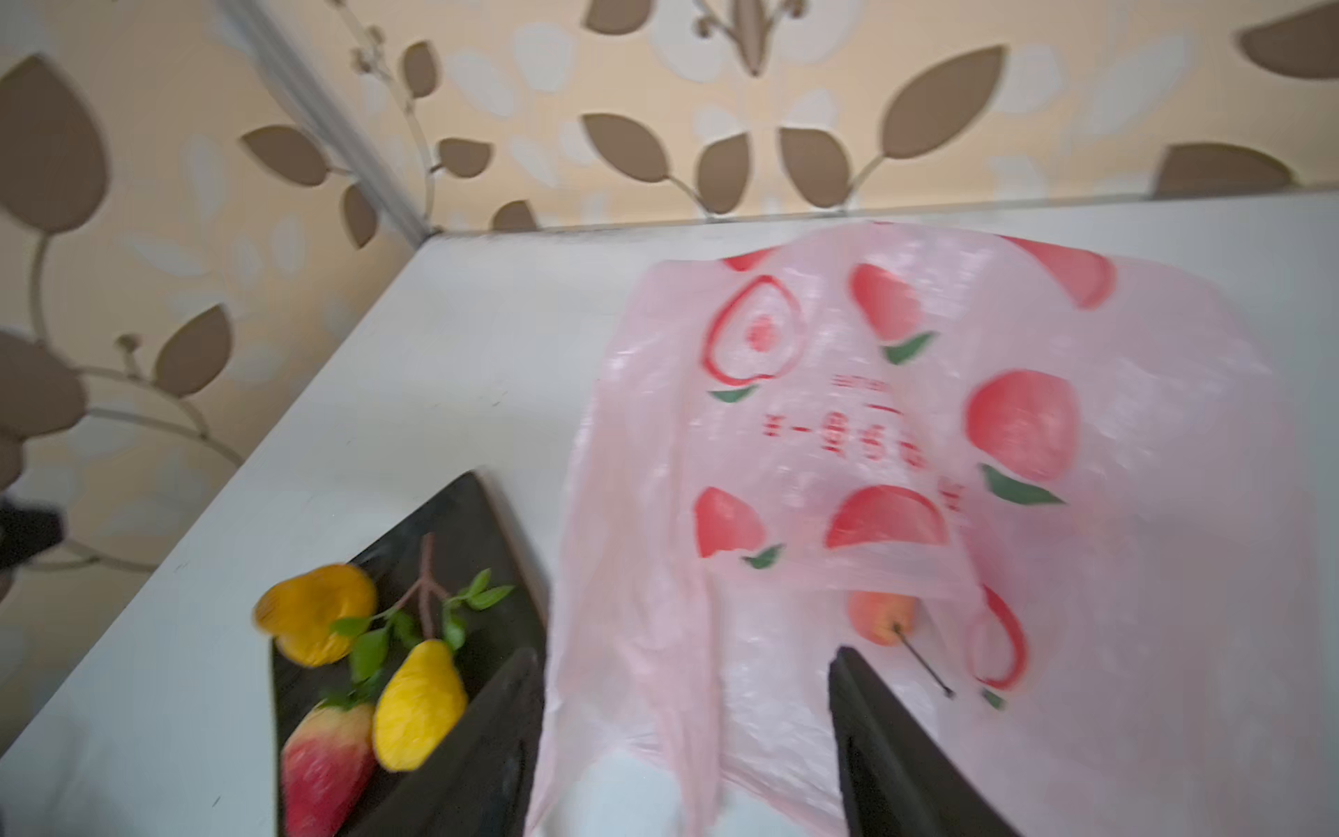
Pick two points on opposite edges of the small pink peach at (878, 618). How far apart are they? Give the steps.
Real size ≈ 3.6 cm
Edge pixels: (849, 615), (914, 623)
Size in the image = √((914 − 849)² + (623 − 615)²) = 65 px
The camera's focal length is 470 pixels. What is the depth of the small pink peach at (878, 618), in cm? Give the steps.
Depth = focal length × real size / size in the image = 470 × 3.6 / 65 = 26.0 cm
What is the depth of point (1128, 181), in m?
0.44
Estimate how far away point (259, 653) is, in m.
0.40
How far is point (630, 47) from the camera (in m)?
0.48
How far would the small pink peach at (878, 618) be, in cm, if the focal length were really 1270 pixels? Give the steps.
Depth = focal length × real size / size in the image = 1270 × 3.6 / 65 = 70.3 cm
